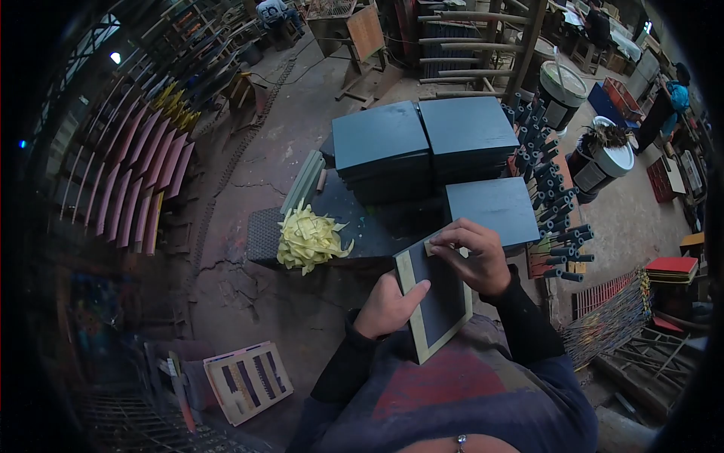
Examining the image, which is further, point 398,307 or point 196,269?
point 196,269

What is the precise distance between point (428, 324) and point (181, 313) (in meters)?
2.759

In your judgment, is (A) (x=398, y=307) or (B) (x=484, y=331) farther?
(B) (x=484, y=331)

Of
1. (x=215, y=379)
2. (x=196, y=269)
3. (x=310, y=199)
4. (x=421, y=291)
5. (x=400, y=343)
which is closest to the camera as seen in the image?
(x=421, y=291)

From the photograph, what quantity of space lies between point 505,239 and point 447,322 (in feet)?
0.726

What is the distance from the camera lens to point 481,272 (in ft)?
0.851

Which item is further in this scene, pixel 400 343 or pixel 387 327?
pixel 400 343

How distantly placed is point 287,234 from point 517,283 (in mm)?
531

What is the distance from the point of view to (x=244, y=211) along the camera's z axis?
6.553ft

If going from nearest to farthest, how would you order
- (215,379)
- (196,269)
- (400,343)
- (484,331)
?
(400,343)
(484,331)
(215,379)
(196,269)

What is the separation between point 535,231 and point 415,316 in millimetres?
345

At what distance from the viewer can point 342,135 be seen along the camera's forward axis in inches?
20.24

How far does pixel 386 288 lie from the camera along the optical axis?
289mm

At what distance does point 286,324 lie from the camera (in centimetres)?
157.2

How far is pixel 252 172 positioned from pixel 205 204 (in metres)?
0.724

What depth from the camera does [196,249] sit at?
201.8 cm

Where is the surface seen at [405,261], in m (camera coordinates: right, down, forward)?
(0.047, 0.046, 0.292)

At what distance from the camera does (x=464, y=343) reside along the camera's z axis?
0.357 metres

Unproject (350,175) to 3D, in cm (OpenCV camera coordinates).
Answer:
(-4.2, -11.5, 53.1)

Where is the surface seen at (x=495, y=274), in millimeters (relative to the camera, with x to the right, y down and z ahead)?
(157, 61, 254)

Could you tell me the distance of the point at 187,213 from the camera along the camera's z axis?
214.9cm

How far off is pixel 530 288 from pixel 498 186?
1193 millimetres

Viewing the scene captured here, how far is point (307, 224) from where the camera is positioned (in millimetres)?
600
